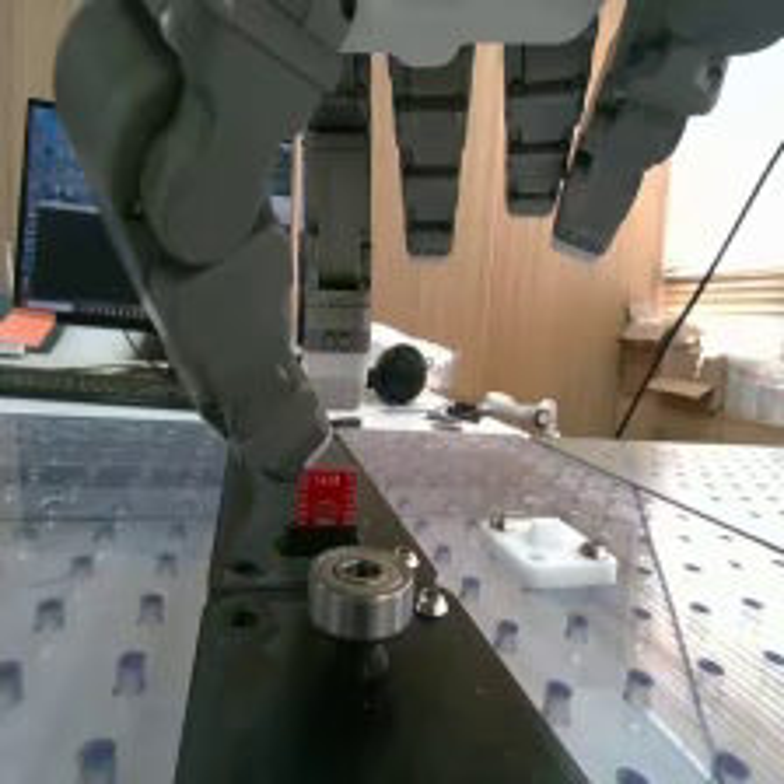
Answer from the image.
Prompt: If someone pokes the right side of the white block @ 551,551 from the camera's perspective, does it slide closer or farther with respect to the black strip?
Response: closer

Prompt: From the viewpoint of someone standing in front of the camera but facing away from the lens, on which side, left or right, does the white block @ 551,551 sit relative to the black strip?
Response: right

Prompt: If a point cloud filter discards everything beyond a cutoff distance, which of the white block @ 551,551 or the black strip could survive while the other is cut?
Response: the black strip

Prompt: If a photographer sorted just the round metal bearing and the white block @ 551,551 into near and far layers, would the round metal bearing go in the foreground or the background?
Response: the foreground

